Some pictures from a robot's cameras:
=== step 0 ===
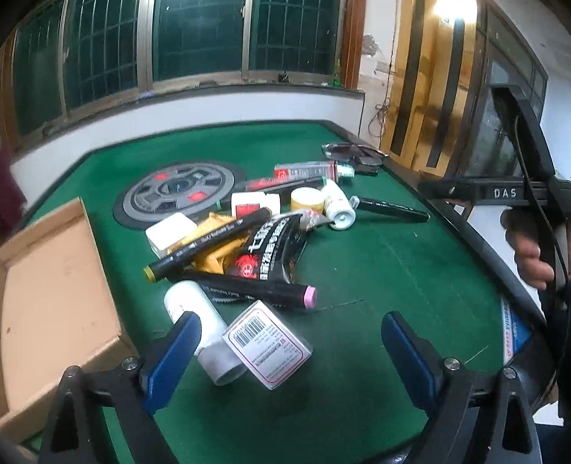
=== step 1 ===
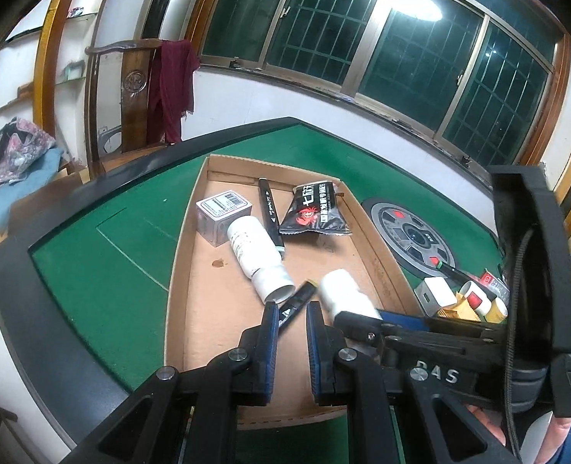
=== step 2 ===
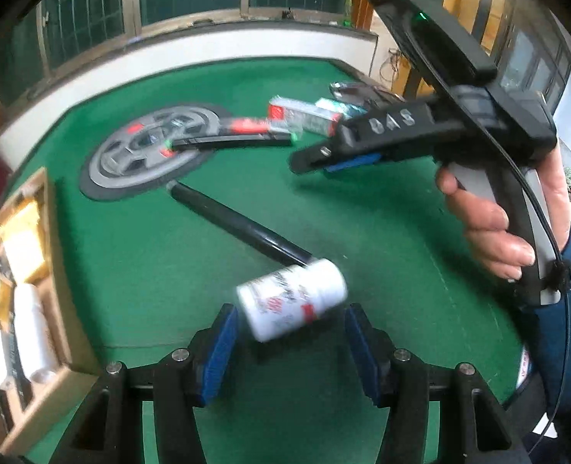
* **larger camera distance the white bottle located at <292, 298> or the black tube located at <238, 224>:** The black tube.
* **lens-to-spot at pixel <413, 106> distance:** 79 mm.
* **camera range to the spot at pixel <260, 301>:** 114 mm.
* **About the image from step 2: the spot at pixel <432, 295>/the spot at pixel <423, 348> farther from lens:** The spot at pixel <432, 295>.
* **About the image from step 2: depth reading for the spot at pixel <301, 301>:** 118 mm.
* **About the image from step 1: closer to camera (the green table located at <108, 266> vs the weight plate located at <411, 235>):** The green table.
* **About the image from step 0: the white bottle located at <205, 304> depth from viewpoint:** 151 mm.
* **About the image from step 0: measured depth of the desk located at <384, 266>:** 234 mm.
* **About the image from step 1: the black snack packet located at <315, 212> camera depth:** 242 mm.
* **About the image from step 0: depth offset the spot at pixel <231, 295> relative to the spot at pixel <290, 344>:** 42 mm.
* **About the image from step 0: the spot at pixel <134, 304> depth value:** 180 mm.
